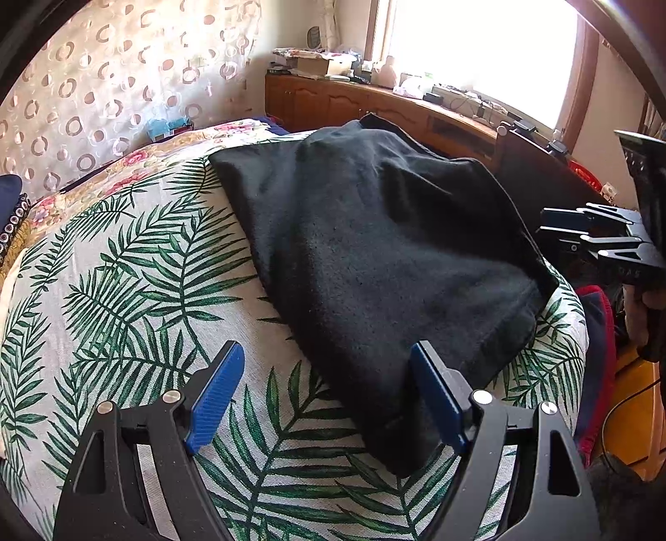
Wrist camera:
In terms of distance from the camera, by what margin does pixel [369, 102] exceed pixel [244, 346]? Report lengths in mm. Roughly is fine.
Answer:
980
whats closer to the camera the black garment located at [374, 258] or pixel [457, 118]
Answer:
black garment located at [374, 258]
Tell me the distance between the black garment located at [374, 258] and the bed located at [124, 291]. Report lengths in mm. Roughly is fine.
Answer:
187
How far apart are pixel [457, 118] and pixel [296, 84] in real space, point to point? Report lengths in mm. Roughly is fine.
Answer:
1123
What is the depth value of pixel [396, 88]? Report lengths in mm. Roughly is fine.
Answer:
1023
